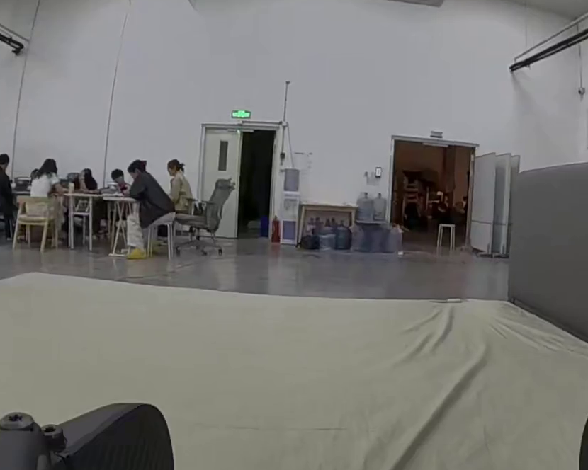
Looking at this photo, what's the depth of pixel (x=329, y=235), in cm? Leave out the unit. 646.8
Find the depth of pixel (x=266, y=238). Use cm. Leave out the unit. 747.0
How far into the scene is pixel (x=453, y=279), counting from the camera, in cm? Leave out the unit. 448.3
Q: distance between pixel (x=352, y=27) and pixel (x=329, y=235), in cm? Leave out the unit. 387.6
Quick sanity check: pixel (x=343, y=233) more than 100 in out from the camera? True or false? True
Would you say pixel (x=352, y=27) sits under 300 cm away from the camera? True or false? False
